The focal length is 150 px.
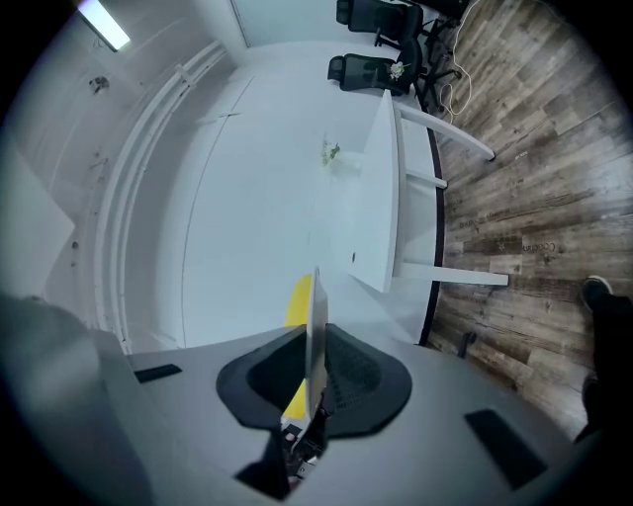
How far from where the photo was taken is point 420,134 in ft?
3.564

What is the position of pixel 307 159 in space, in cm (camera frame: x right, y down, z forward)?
(-7.9, -75.7, 110.5)

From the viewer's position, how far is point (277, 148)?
3.674ft

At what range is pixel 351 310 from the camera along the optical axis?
1.048 m

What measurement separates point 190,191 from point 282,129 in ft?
3.450

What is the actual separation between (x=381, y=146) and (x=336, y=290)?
3.001 ft

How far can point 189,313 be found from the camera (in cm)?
107.0

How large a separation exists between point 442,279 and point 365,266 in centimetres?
32.1

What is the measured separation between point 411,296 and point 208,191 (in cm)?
195.7

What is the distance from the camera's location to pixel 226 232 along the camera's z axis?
109.5cm

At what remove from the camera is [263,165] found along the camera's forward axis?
43.94 inches

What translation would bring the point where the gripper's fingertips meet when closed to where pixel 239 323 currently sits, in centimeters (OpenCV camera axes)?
(-61.0, 52.2, 94.9)

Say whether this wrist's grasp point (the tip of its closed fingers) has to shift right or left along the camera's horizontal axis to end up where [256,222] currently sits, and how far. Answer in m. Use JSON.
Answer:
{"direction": "left", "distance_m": 0.455}

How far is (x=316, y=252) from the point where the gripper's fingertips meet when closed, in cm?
96.4

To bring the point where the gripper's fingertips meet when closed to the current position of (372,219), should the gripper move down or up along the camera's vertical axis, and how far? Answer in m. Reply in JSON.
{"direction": "up", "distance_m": 0.198}

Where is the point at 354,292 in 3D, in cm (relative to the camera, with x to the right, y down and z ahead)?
(27.6, 29.2, 105.2)

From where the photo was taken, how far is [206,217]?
110.8cm

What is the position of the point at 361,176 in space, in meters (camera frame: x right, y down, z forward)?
(0.327, -0.555, 1.001)

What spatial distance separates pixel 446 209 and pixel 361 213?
0.866 meters

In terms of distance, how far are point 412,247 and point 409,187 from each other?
50.5 cm

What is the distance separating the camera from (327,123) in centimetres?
111.6

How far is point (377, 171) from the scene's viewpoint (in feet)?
2.050
